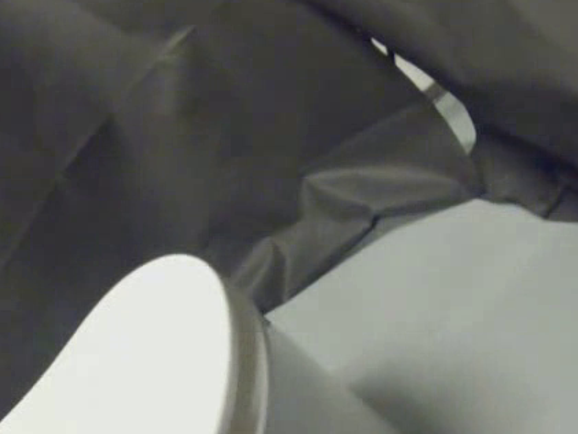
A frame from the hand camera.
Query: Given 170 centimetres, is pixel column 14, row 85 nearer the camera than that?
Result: Yes
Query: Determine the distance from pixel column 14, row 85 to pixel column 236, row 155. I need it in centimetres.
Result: 50.2 centimetres
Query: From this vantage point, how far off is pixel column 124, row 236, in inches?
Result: 37.0 inches
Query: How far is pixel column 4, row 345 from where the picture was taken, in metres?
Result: 0.865 metres
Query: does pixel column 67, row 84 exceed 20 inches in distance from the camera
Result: Yes
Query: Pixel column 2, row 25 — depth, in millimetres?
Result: 650 millimetres
